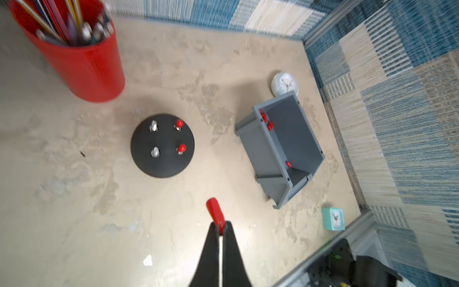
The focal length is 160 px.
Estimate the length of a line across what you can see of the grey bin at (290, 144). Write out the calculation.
Actual size ≈ 18.1 cm
Edge pixels: (252, 164), (314, 135)
Apparent size = √((314 − 252)² + (164 − 135)²) = 68 px
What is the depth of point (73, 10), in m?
0.244
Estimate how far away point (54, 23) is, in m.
0.237
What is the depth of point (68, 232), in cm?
27.9
